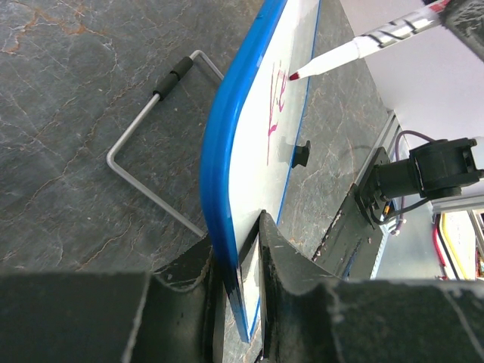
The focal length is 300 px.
[INFO] the marker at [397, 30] left/right of gripper: right
[INFO] the whiteboard at [258, 107] left/right from fingers: 0.006 m right
